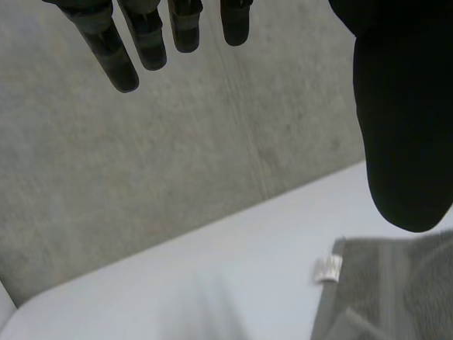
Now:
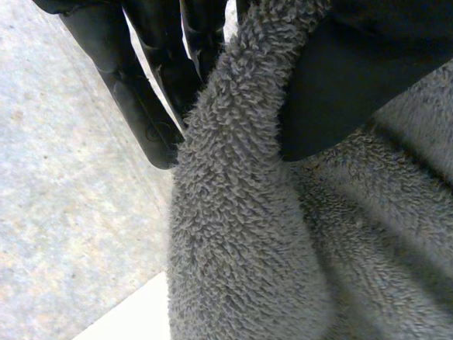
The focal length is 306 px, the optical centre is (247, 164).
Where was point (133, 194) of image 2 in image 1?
[231, 136]
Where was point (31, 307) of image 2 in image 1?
[135, 209]
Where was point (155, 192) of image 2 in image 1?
[250, 139]
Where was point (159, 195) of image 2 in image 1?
[253, 142]
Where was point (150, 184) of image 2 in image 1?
[248, 131]
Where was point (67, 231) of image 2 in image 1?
[172, 155]
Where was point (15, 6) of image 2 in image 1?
out of view
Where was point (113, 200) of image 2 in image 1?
[214, 138]
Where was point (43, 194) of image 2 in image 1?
[160, 118]
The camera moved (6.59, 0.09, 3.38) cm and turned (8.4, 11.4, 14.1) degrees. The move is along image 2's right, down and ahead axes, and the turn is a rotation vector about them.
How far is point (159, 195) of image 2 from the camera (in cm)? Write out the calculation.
In image 1: (253, 142)
Lens distortion: small
With the camera's turn undone = (253, 142) rotated by (-8.4, -11.4, -14.1) degrees = (192, 193)
Disparity in x = 192 - 159 = 33 px
Pixels from centre = 192 - 247 = -55 px
Depth = (focal length · move right - pixels from centre · move ahead) / disparity = (306 · 6.59 - (-55) · 3.38) / 33 = (2016.54 - (-185.9)) / 33 = 2202.44 / 33 = 66.7 cm
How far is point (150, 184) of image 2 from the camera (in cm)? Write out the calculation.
In image 1: (248, 131)
Lens distortion: small
With the camera's turn undone = (248, 131) rotated by (-8.4, -11.4, -14.1) degrees = (184, 184)
Disparity in x = 184 - 150 = 34 px
Pixels from centre = 184 - 247 = -63 px
Depth = (focal length · move right - pixels from centre · move ahead) / disparity = (306 · 6.59 - (-63) · 3.38) / 34 = (2016.54 - (-212.94)) / 34 = 2229.48 / 34 = 65.6 cm
